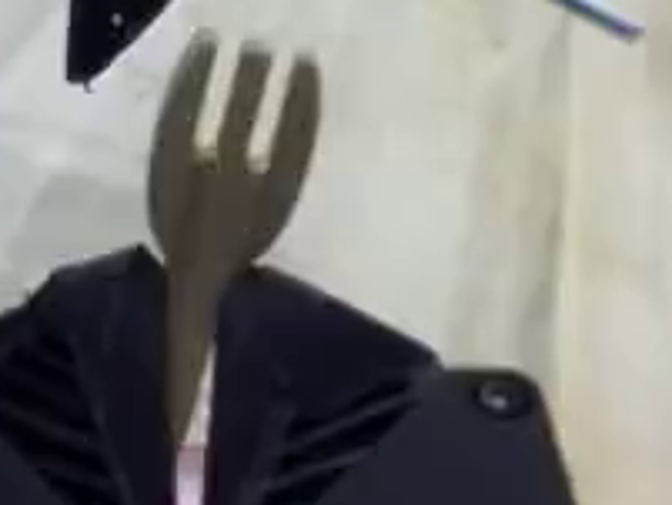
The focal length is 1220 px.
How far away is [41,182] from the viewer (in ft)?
1.720

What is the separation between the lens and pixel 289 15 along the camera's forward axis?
68.7cm

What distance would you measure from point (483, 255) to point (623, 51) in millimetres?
246

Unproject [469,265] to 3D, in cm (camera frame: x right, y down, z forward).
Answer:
(5.8, 0.6, 56.1)

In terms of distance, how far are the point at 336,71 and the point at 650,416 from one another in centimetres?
24.8

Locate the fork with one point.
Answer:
[222,168]

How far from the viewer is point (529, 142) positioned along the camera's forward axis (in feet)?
2.136

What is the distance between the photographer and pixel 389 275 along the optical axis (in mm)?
541

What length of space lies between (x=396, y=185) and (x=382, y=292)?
0.078 metres

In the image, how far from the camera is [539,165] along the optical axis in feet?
2.091

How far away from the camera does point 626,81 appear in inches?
28.65

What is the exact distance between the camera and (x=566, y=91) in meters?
0.701

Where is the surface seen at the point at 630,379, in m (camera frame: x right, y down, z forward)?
(0.121, 0.053, 0.533)

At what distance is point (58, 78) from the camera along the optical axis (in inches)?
23.05
